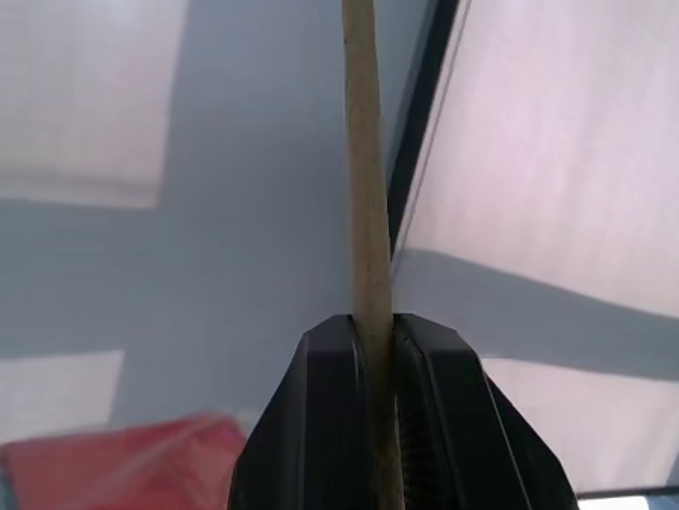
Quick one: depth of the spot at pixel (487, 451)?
Roughly 65 millimeters.
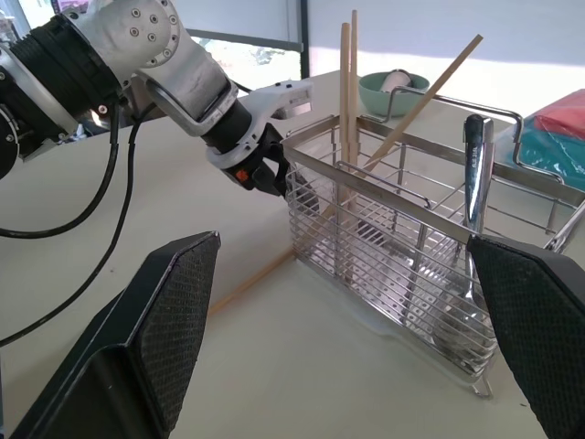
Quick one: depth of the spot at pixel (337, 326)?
Roughly 319 millimeters.
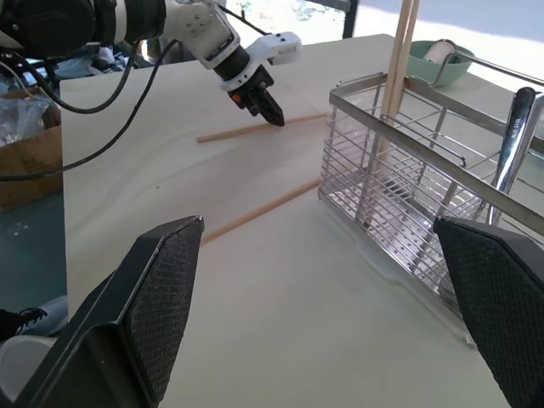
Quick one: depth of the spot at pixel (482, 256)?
Roughly 79 millimeters.
